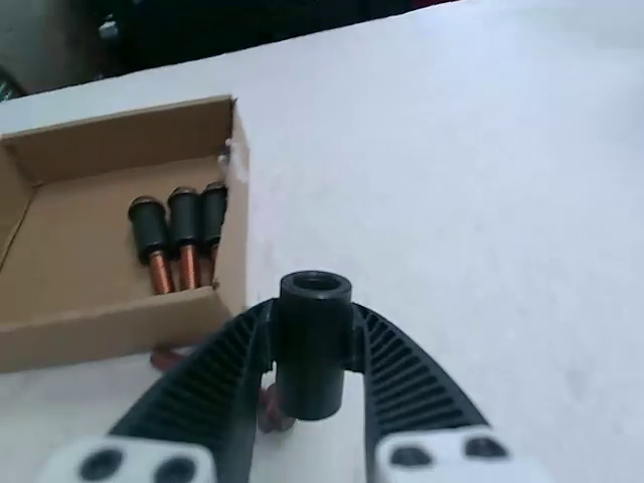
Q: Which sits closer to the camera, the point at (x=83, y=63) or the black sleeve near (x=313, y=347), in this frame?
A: The black sleeve near (x=313, y=347)
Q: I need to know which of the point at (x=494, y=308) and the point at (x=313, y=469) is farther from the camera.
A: The point at (x=494, y=308)
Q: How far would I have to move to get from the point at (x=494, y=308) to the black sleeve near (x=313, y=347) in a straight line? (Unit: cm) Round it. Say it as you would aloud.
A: Ten centimetres
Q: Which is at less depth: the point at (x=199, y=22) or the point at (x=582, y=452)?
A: The point at (x=582, y=452)
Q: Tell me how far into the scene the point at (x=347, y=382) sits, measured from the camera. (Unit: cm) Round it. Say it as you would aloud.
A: Eighteen centimetres
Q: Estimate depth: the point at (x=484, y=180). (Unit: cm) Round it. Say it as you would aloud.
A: Twenty-four centimetres
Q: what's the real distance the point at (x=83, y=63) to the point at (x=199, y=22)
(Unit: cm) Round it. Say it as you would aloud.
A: Sixty-four centimetres
